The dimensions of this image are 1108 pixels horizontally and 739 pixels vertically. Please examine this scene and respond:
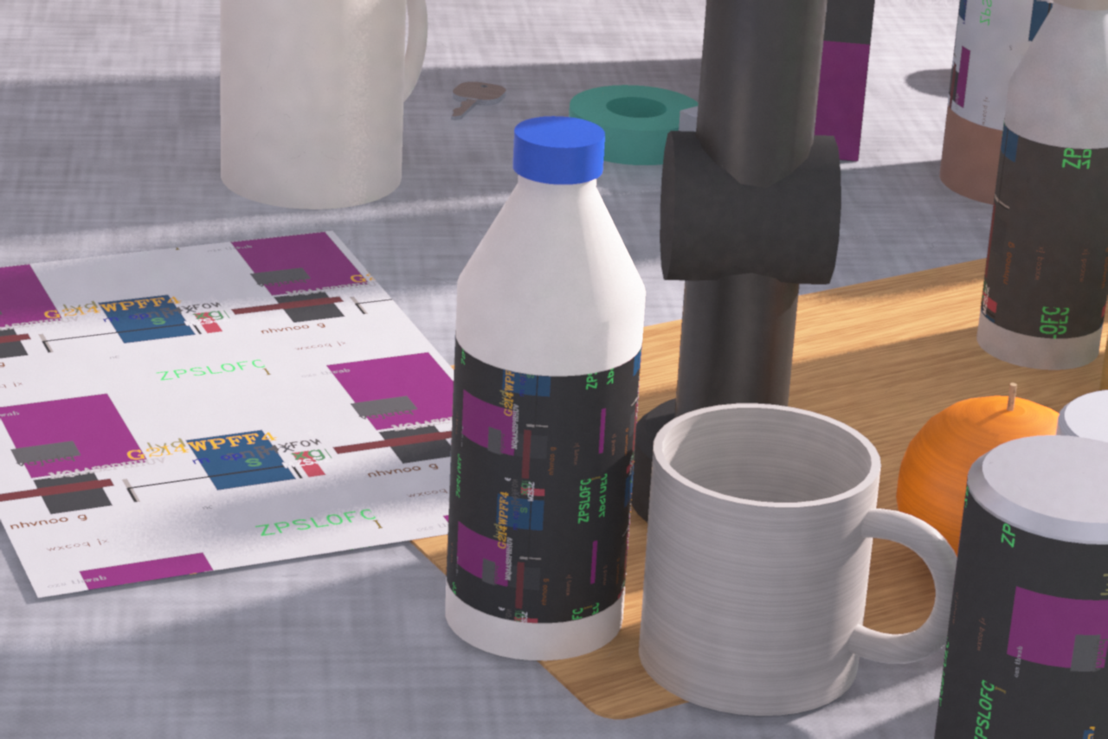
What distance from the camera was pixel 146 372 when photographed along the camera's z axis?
1.147 metres

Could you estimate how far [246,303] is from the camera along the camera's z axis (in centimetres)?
121.7

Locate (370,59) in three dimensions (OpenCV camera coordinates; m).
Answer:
(-0.088, -0.148, 1.305)

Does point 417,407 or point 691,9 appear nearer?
point 417,407

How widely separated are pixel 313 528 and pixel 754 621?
7.84 inches

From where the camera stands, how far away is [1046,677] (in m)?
0.828

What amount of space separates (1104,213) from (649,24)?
499 mm

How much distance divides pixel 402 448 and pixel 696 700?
0.697 ft

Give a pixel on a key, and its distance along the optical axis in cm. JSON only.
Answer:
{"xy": [475, 96], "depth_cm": 147.6}

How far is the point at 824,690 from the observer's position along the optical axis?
933 mm

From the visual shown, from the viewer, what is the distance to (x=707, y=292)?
39.58 inches

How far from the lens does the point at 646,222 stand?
1.332 metres

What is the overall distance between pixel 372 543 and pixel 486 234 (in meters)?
0.158

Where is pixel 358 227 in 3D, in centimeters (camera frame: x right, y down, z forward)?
(-9.4, -6.8, 130.9)

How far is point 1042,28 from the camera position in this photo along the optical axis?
3.794 ft

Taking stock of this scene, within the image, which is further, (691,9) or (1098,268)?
(691,9)

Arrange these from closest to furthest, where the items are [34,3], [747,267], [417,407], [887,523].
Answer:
[887,523], [747,267], [417,407], [34,3]

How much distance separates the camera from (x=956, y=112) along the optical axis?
1.378 m
